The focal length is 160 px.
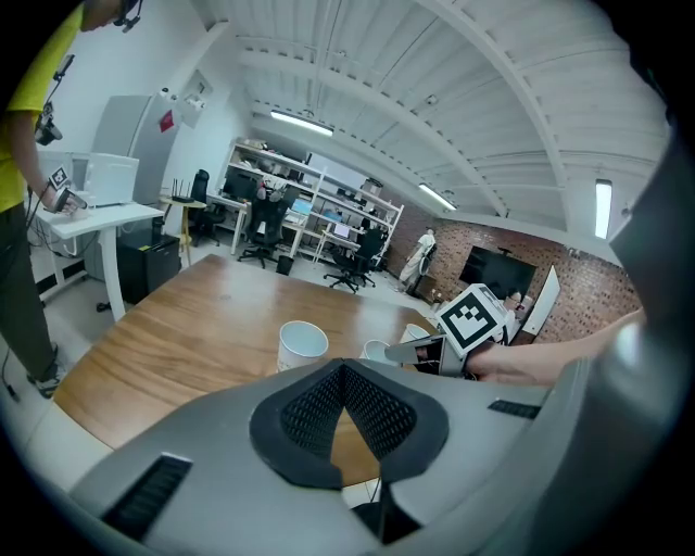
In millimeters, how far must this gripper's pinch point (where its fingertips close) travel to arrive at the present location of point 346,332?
342

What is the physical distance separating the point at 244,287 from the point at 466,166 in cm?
340.8

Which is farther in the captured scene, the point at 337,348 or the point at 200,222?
the point at 200,222

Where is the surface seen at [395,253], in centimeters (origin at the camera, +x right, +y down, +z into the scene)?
(196.2, -72.7, 597.6)

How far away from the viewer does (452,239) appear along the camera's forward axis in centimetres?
397.5

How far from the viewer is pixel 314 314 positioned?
1.498 ft

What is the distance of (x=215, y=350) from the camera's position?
22.2 cm

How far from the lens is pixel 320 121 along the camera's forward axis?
264.2 cm

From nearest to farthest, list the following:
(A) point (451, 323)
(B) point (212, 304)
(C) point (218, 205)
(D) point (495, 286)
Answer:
(A) point (451, 323), (B) point (212, 304), (D) point (495, 286), (C) point (218, 205)

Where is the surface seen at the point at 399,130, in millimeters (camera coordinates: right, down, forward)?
(959, -2459, 2229)

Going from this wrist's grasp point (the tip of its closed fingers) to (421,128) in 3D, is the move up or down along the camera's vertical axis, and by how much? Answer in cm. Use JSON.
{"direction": "up", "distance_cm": 211.5}

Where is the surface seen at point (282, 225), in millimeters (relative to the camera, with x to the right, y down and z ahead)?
(-884, -694, 2264)

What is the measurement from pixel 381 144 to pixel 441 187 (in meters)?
1.900

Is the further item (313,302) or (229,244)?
(229,244)

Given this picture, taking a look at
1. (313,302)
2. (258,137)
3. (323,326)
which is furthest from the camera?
(258,137)

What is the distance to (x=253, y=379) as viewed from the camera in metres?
0.209

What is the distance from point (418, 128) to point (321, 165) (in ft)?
11.120

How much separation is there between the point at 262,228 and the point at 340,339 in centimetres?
205.4

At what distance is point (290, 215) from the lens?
8.157ft

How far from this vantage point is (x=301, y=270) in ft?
9.060

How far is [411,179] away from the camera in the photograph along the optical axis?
357.6 centimetres

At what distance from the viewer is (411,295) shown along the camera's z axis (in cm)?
419.5

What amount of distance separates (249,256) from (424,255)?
148.78 inches

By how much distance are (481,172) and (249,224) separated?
390.3cm

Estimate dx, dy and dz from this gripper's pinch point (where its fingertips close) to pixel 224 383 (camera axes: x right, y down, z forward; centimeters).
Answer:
(-18.1, 10.8, 6.9)

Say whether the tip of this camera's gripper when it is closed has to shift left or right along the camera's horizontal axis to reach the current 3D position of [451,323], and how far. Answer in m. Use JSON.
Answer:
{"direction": "right", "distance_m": 0.128}

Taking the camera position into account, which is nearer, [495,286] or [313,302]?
[313,302]
